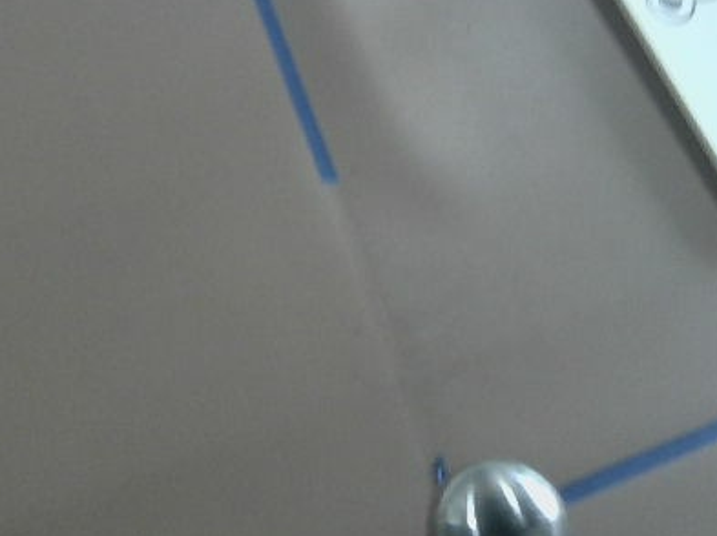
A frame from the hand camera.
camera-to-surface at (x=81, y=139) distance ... 19.5 in
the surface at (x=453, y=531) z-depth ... 5.9 in
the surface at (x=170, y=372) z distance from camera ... 17.3 in
